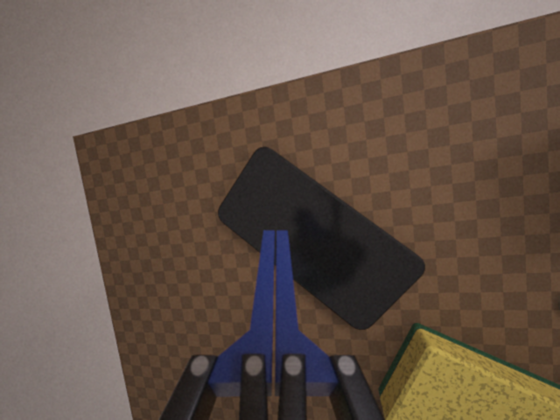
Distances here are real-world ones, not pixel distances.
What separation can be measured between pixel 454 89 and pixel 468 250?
0.340 feet

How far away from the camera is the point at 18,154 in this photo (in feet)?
0.745

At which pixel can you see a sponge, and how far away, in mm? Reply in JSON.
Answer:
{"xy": [461, 383], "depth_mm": 128}

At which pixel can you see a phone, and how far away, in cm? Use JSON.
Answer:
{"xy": [321, 239], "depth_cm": 15.5}

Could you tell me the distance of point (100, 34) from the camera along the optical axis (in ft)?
0.617

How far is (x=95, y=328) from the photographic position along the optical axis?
23.1cm

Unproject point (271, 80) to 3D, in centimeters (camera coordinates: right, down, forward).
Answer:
(-0.6, -9.6, 15.9)

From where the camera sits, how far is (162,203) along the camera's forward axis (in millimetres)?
193

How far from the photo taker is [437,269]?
5.82 inches

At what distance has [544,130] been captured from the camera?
0.415 ft

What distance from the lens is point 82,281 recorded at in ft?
0.746

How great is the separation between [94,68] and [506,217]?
0.342m

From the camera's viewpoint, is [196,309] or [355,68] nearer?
[355,68]

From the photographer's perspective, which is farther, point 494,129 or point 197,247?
point 197,247

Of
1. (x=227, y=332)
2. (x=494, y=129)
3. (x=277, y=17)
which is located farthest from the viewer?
(x=227, y=332)

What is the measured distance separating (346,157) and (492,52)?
3.93 inches

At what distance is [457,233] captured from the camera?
14.3 cm

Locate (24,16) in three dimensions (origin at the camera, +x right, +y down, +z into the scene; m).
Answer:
(-0.244, -0.185, 0.204)

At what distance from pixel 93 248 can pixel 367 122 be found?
279 millimetres
